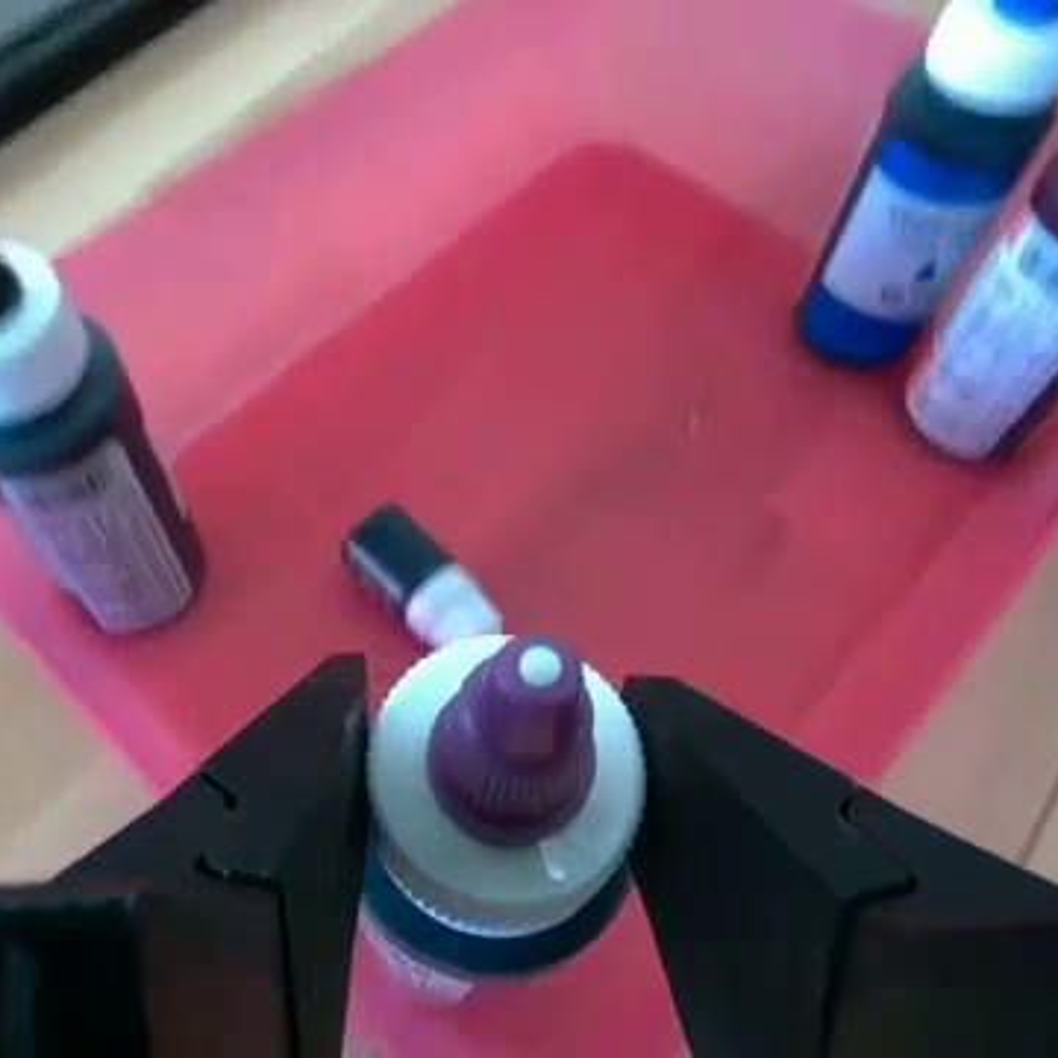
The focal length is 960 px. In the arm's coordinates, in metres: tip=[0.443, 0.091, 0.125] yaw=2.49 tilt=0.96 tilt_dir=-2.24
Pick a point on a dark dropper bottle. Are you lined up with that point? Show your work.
Dark dropper bottle: pixel (498, 771)
Going straight down, the gripper lands at: (451, 934)
Offset right in the image ≈ -0.004 m
Offset up in the image ≈ -0.017 m, ignoring height (the point only appears above the landing spot because of the viewpoint)
Image right, in the arm's axes = (cos(yaw), sin(yaw)) = (cos(2.49), sin(2.49)) = (-0.795, 0.606)
Image up, in the arm's axes = (-sin(yaw), cos(yaw)) = (-0.606, -0.795)
Move = offset right × image right + offset up × image up = -0.004 × (-0.795, 0.606) + (-0.017) × (-0.606, -0.795) = (0.013, 0.011) m
New position = tip + move = (0.443, 0.091) + (0.013, 0.011) = (0.456, 0.102) m
Distance to move = √(0.013² + 0.011²) = 0.017 m
Lined up (within 0.02 m)? 0.017 < 0.02, so yes
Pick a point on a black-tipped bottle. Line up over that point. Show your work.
Black-tipped bottle: pixel (54, 442)
Going straight down, the gripper lands at: (451, 934)
Offset right in the image ≈ -0.074 m
Offset up in the image ≈ 0.063 m
Image right, in the arm's axes = (cos(yaw), sin(yaw)) = (cos(2.49), sin(2.49)) = (-0.795, 0.606)
Image up, in the arm's axes = (-sin(yaw), cos(yaw)) = (-0.606, -0.795)
Move = offset right × image right + offset up × image up = -0.074 × (-0.795, 0.606) + 0.063 × (-0.606, -0.795) = (0.021, -0.095) m
New position = tip + move = (0.443, 0.091) + (0.021, -0.095) = (0.464, -0.004) m
Distance to move = √(0.021² + (-0.095)²) = 0.097 m
Lined up already (within 0.02 m)? 0.097 ≥ 0.02, so no
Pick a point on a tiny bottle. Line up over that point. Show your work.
Tiny bottle: pixel (427, 577)
Going straight down, the gripper lands at: (451, 934)
Offset right in the image ≈ -0.007 m
Offset up in the image ≈ 0.073 m
Image right, in the arm's axes = (cos(yaw), sin(yaw)) = (cos(2.49), sin(2.49)) = (-0.795, 0.606)
Image up, in the arm's axes = (-sin(yaw), cos(yaw)) = (-0.606, -0.795)
Move = offset right × image right + offset up × image up = -0.007 × (-0.795, 0.606) + 0.073 × (-0.606, -0.795) = (-0.039, -0.062) m
New position = tip + move = (0.443, 0.091) + (-0.039, -0.062) = (0.404, 0.029) m
Distance to move = √((-0.039)² + (-0.062)²) = 0.073 m
Lined up already (within 0.02 m)? 0.073 ≥ 0.02, so no
